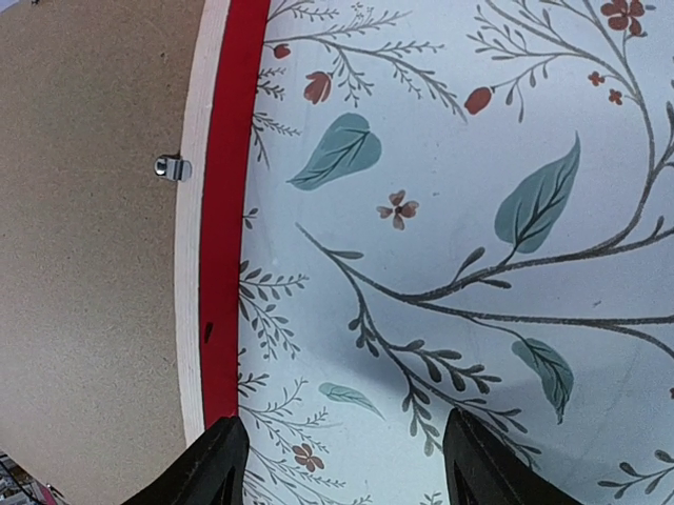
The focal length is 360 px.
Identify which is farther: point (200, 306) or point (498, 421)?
point (200, 306)

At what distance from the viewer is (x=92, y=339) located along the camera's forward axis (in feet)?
0.51

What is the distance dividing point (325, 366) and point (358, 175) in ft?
0.21

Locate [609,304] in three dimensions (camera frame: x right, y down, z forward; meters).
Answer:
(0.067, 0.013, 0.071)

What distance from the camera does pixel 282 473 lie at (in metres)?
0.14

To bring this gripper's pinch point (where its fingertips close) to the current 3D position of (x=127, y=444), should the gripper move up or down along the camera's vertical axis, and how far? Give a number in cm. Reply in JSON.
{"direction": "down", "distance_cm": 6.4}

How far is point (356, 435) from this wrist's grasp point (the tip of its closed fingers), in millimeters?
23

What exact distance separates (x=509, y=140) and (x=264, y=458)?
6.07 inches

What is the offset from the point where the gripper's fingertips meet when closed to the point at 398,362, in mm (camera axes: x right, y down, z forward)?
(16, -19, 10)

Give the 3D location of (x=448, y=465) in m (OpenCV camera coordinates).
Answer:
(0.033, 0.066, 0.093)

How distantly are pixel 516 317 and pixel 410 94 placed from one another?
2.66 inches

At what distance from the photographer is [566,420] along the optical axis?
0.254ft

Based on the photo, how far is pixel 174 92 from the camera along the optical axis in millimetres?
130

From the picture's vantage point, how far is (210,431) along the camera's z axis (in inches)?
3.18

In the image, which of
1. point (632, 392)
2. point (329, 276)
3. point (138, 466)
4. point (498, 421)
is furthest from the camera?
point (138, 466)

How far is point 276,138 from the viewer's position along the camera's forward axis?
0.12 m

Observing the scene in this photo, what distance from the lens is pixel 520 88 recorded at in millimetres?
78

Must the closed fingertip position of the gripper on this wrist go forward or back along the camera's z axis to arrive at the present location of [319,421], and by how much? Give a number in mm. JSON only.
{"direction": "forward", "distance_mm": 28}

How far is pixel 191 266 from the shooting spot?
0.13 metres

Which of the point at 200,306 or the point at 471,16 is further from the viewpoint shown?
the point at 200,306

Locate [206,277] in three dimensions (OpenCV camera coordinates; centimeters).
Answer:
(-4.9, 1.0, 12.6)

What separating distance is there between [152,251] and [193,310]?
4.0 centimetres

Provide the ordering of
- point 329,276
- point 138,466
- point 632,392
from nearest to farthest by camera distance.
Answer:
1. point 632,392
2. point 329,276
3. point 138,466

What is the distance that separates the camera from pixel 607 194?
70 mm

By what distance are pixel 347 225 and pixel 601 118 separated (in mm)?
78

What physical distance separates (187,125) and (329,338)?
0.302ft

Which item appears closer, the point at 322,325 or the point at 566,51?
the point at 566,51
